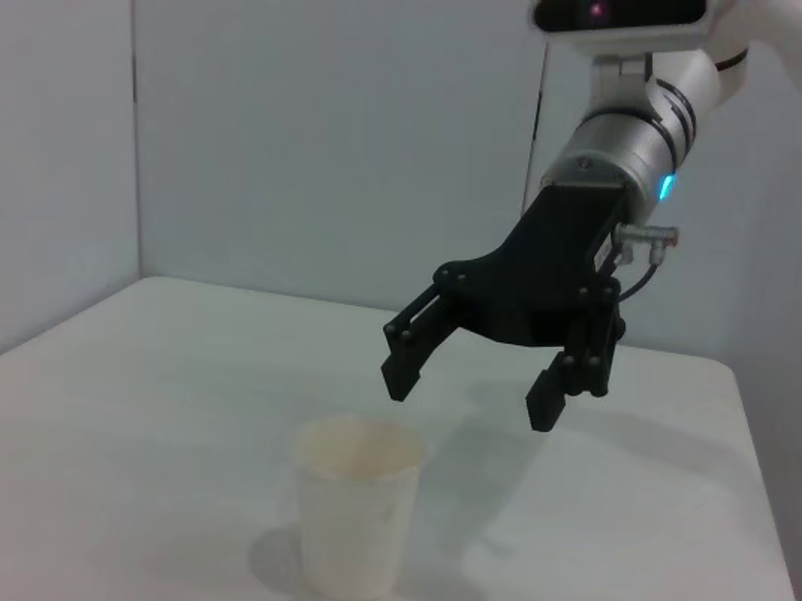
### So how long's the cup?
100 mm

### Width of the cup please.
60 mm

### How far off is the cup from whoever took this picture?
457 mm

